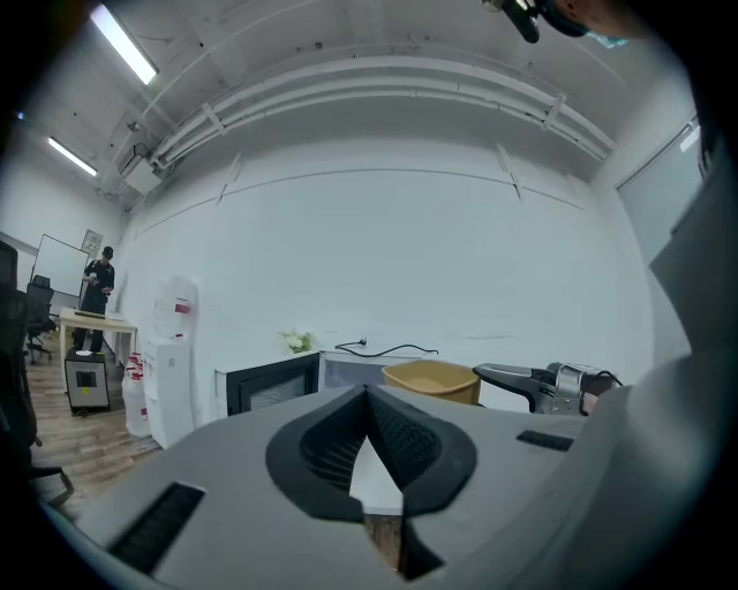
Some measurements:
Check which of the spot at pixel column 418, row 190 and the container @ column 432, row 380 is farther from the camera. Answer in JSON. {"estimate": "spot at pixel column 418, row 190"}
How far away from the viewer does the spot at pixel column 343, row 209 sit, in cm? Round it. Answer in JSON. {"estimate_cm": 113}
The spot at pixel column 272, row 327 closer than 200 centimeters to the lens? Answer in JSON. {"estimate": true}
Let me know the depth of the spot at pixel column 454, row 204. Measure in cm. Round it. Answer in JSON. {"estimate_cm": 107}
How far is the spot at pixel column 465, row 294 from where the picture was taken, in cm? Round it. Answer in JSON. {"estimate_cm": 94}
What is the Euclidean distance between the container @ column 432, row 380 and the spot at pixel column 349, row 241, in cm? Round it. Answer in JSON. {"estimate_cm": 96}
